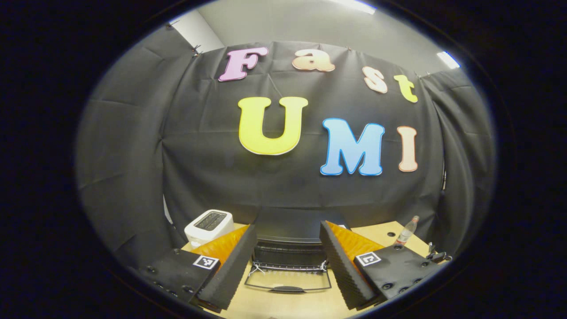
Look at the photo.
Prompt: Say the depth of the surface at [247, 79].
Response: Looking through the camera, the surface at [247, 79] is about 65.7cm away.

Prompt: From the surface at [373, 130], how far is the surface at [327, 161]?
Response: The real-world distance between the surface at [373, 130] and the surface at [327, 161] is approximately 32.6cm.

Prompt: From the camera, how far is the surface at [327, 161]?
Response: The distance from the camera to the surface at [327, 161] is 65.5cm.

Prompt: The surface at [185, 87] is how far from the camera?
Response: The surface at [185, 87] lies at roughly 62.8cm from the camera.

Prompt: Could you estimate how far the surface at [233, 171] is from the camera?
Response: The range from the camera to the surface at [233, 171] is 67.2cm.

